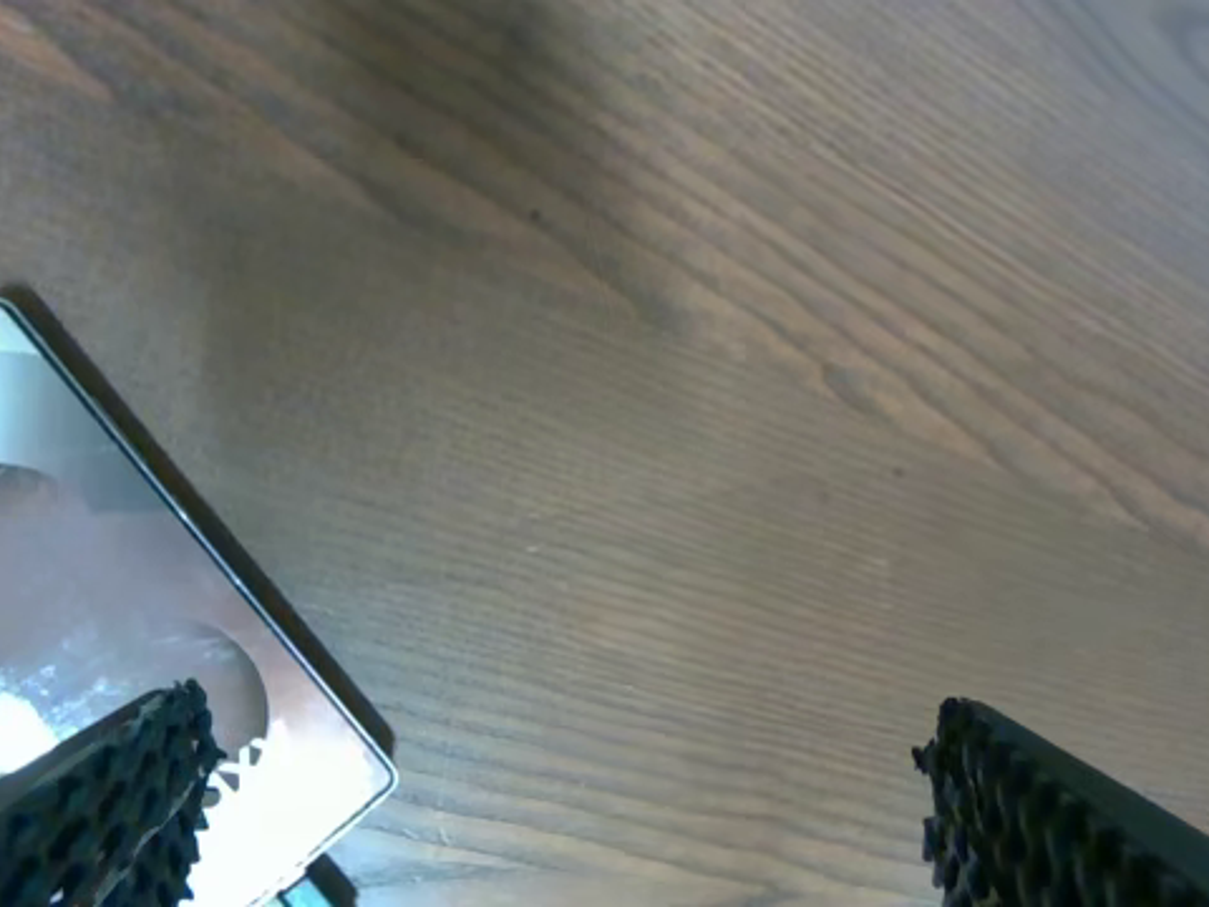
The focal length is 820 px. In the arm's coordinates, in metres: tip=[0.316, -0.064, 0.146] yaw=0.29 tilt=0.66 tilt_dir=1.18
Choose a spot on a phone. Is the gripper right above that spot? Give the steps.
Phone: at (18, 580)
Spot straight below the gripper: (348, 587)
Offset right in the image ≈ -0.080 m
Offset up in the image ≈ 0.005 m
Image right, in the arm's axes = (cos(yaw), sin(yaw)) = (cos(0.29), sin(0.29)) = (0.958, 0.286)
Image up, in the arm's axes = (-sin(yaw), cos(yaw)) = (-0.286, 0.958)
Move = offset right · image right + offset up · image up = -0.080 · (0.958, 0.286) + 0.005 · (-0.286, 0.958) = (-0.078, -0.018) m
Goal = tip + move = (0.316, -0.064) + (-0.078, -0.018) = (0.238, -0.082) m
Distance to move = √((-0.078)² + (-0.018)²) = 0.080 m
Lined up (within 0.02 m)? 0.080 ≥ 0.02, so no
